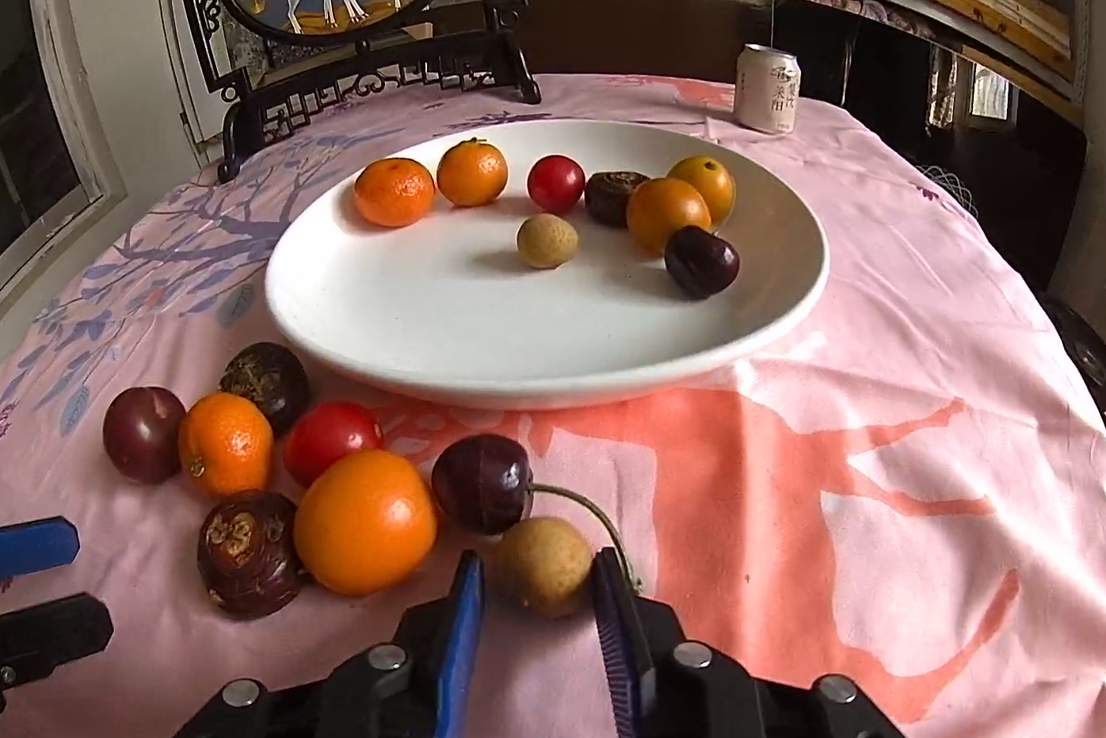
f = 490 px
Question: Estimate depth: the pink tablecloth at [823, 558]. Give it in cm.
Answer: 12.1 centimeters

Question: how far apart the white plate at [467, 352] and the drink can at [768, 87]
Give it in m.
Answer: 0.419 meters

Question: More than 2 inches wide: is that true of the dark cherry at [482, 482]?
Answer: nope

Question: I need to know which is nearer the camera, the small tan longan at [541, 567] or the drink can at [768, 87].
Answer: the small tan longan

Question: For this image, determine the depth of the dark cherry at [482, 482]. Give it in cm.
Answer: 12.0 centimeters

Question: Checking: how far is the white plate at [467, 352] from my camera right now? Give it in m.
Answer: 0.176 meters

